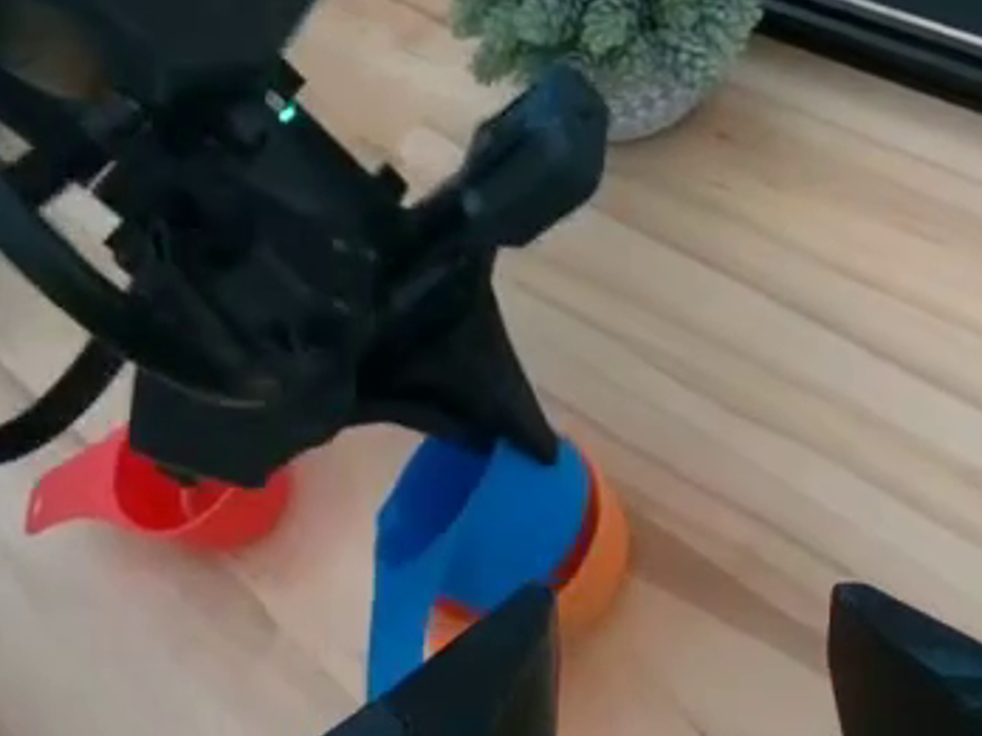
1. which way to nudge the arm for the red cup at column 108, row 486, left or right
left
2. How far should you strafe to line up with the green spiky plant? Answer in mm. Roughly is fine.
3 left
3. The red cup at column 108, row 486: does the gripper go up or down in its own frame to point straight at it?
down
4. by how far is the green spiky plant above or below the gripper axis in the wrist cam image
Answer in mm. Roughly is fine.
98 up
